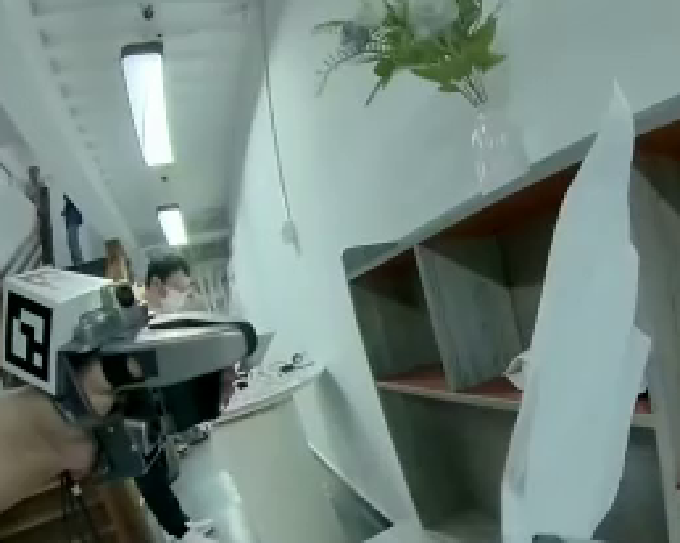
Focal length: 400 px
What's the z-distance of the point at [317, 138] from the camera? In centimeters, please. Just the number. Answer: 132
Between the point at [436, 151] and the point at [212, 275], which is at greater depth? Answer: point at [212, 275]
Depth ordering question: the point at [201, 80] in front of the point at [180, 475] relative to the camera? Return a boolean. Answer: True
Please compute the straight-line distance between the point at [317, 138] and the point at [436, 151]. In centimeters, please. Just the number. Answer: 70
